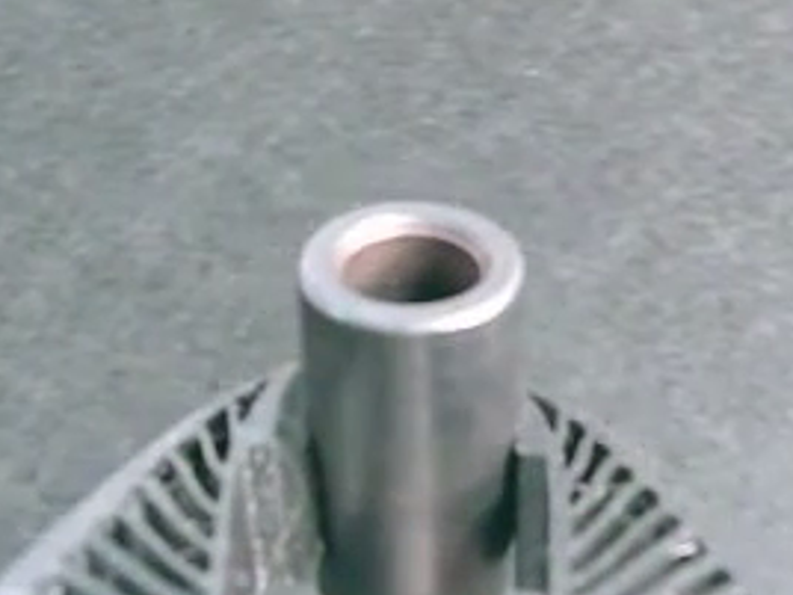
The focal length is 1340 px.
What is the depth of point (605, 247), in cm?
21.2
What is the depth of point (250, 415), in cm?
12.4
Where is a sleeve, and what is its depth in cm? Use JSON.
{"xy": [412, 356], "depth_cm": 11.3}
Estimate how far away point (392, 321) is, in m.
0.113
